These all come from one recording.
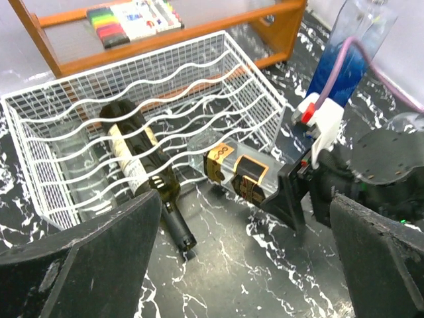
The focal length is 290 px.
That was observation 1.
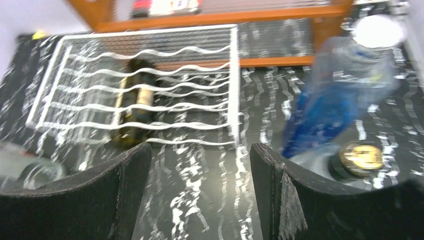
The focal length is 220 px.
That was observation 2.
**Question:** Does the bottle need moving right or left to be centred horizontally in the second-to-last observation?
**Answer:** Right

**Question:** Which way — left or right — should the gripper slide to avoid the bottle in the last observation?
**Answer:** Left

